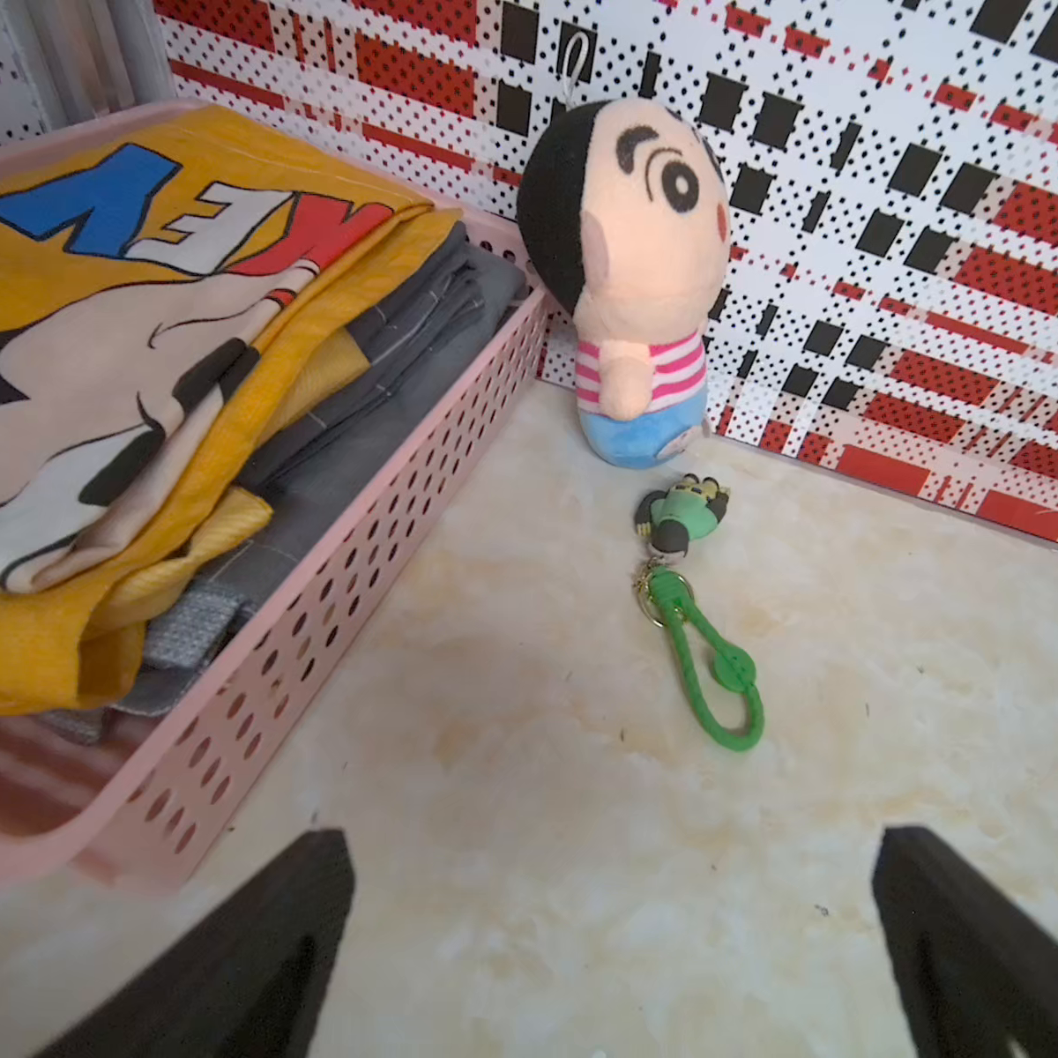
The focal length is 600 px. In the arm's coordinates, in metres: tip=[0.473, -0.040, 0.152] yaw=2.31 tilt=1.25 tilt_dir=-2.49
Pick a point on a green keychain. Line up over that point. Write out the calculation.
Green keychain: at (681, 512)
Where the gripper would land: (509, 1003)
Error right in the image ≈ 0.069 m
Error up in the image ≈ 0.201 m
Image right, in the arm's axes = (cos(yaw), sin(yaw)) = (cos(2.31), sin(2.31)) = (-0.674, 0.739)
Image up, in the arm's axes = (-sin(yaw), cos(yaw)) = (-0.739, -0.674)
Move = error right × image right + error up × image up = 0.069 × (-0.674, 0.739) + 0.201 × (-0.739, -0.674) = (-0.195, -0.084) m
New position = tip + move = (0.473, -0.040) + (-0.195, -0.084) = (0.278, -0.124) m
Distance to move = √((-0.195)² + (-0.084)²) = 0.212 m
Already lined up (within 0.02 m)? 0.212 ≥ 0.02, so no
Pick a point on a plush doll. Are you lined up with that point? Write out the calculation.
Plush doll: at (622, 189)
Where the gripper would land: (509, 1003)
Error right in the image ≈ 0.003 m
Error up in the image ≈ 0.242 m
Image right, in the arm's axes = (cos(yaw), sin(yaw)) = (cos(2.31), sin(2.31)) = (-0.674, 0.739)
Image up, in the arm's axes = (-sin(yaw), cos(yaw)) = (-0.739, -0.674)
Move = error right × image right + error up × image up = 0.003 × (-0.674, 0.739) + 0.242 × (-0.739, -0.674) = (-0.181, -0.161) m
New position = tip + move = (0.473, -0.040) + (-0.181, -0.161) = (0.292, -0.201) m
Distance to move = √((-0.181)² + (-0.161)²) = 0.242 m
Lined up (within 0.02 m)? 0.242 ≥ 0.02, so no
